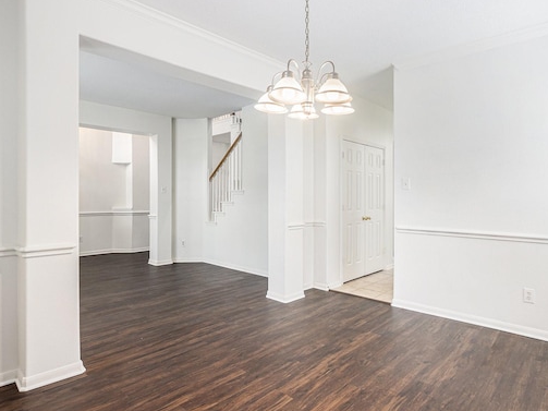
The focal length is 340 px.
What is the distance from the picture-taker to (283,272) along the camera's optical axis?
155 inches

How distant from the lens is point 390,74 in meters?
3.86

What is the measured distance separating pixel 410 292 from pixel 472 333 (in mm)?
755

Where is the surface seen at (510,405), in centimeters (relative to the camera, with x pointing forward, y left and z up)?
(186, -138, -116)

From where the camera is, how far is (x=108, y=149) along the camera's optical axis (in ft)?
25.8

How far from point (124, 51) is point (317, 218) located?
9.14ft

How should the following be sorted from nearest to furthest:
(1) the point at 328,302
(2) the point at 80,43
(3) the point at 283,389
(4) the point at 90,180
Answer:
(3) the point at 283,389
(2) the point at 80,43
(1) the point at 328,302
(4) the point at 90,180

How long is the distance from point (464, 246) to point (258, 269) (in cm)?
306

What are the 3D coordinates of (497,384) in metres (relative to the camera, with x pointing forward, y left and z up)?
(2.07, -1.44, -1.15)

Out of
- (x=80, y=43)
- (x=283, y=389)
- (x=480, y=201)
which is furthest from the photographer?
(x=480, y=201)

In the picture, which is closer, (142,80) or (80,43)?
(80,43)

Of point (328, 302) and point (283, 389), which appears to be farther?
point (328, 302)

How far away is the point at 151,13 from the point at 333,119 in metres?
2.42

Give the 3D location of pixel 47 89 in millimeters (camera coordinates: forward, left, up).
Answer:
(2299, 1435, 736)

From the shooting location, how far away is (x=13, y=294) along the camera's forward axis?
7.77 ft

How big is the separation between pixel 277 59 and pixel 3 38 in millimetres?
2245

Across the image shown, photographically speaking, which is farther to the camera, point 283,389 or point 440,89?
point 440,89

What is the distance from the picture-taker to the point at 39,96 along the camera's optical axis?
7.44 ft

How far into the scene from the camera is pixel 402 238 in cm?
360

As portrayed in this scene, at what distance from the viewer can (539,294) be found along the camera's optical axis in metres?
2.73

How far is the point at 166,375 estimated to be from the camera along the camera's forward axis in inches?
92.3

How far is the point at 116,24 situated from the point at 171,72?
1.81ft

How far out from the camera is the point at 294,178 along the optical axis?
4.03 meters
